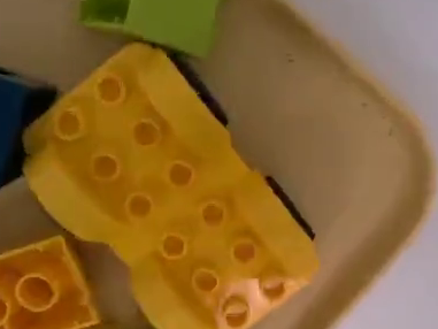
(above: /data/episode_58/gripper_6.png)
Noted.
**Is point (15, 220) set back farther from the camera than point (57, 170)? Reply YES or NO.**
YES

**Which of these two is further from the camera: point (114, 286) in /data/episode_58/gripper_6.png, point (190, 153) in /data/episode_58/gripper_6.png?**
point (114, 286) in /data/episode_58/gripper_6.png

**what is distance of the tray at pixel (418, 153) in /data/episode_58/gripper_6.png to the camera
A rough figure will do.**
16 centimetres

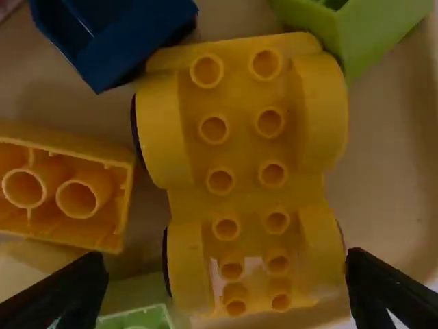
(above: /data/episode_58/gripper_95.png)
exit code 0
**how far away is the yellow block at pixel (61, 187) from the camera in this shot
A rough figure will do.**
8 centimetres

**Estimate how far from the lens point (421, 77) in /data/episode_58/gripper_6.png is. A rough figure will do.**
16 centimetres

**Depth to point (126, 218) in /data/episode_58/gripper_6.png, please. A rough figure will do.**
14 centimetres

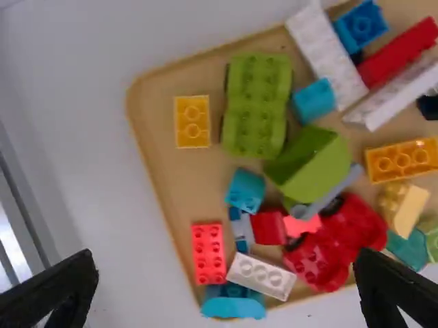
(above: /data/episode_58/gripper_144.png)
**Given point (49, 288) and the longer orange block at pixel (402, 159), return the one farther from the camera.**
the longer orange block at pixel (402, 159)

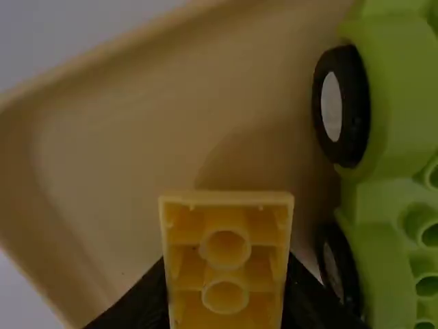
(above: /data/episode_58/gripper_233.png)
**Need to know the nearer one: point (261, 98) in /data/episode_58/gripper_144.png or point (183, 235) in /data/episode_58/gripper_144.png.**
point (261, 98) in /data/episode_58/gripper_144.png

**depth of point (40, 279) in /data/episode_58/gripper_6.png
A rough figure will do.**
15 centimetres

